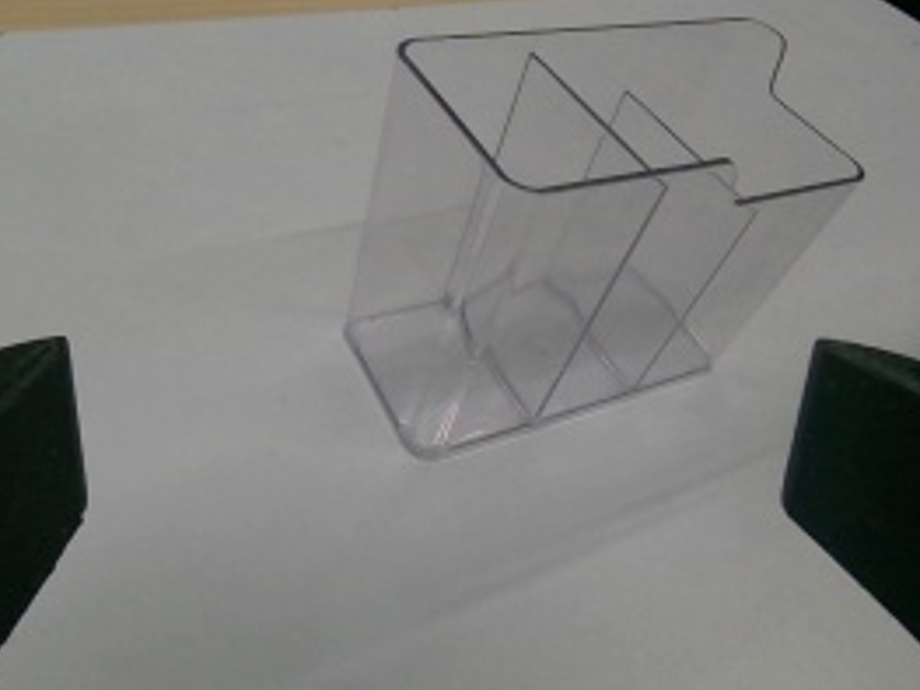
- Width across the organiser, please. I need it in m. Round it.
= 0.14
